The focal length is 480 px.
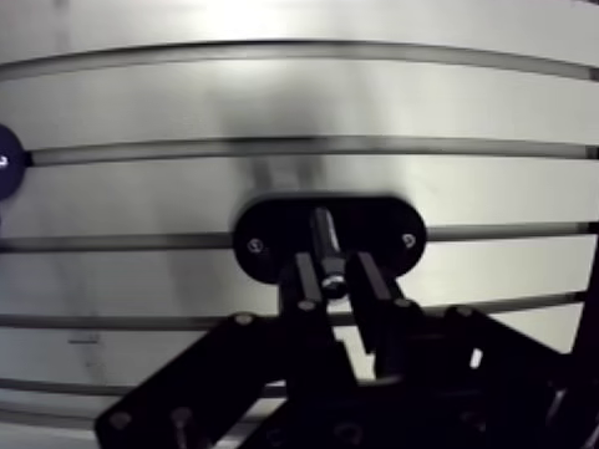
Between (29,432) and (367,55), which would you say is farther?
(29,432)

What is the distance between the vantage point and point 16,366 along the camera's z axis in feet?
0.86

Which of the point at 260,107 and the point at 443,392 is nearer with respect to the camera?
the point at 443,392

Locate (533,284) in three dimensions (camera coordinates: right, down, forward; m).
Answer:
(0.154, 0.038, 0.285)

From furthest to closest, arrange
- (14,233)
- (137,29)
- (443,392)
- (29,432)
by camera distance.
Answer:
1. (29,432)
2. (14,233)
3. (137,29)
4. (443,392)

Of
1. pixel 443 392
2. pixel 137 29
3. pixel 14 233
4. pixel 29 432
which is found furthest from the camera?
pixel 29 432

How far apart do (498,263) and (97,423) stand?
0.25 meters

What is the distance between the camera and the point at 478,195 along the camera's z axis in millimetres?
263

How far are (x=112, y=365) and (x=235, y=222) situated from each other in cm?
12.0

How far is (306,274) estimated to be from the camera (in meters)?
0.16

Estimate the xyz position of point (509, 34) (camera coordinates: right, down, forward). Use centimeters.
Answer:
(12.2, -10.7, 23.8)

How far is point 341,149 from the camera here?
25.3 centimetres

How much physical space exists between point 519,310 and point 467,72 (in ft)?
0.52

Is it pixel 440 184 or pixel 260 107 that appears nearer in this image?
pixel 260 107

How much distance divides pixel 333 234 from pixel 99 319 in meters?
0.16

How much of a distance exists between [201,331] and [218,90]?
5.38 inches

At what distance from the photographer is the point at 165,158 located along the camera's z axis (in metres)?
0.24

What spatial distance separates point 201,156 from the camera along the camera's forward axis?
24.3 cm

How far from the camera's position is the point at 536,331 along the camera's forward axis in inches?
11.62

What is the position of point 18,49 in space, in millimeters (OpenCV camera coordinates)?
(-148, -95, 210)

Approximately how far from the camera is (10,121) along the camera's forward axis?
0.724 feet

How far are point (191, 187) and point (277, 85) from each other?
6.9cm

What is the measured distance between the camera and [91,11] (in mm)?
210
